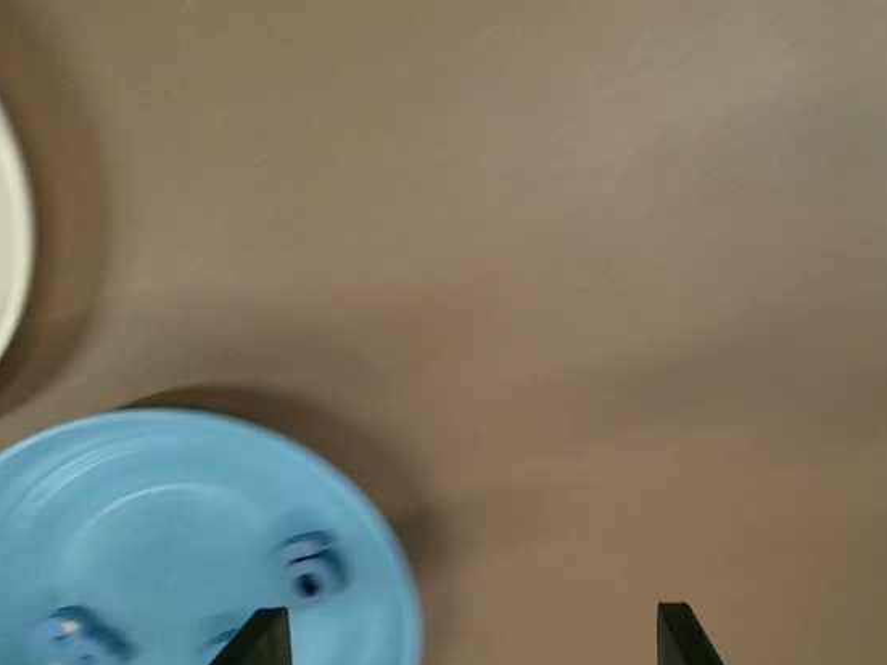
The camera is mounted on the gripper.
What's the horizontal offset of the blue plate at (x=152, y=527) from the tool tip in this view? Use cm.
Probably 14.4 centimetres to the left.
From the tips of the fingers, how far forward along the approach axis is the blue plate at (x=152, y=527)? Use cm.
About 10.1 centimetres, forward only.
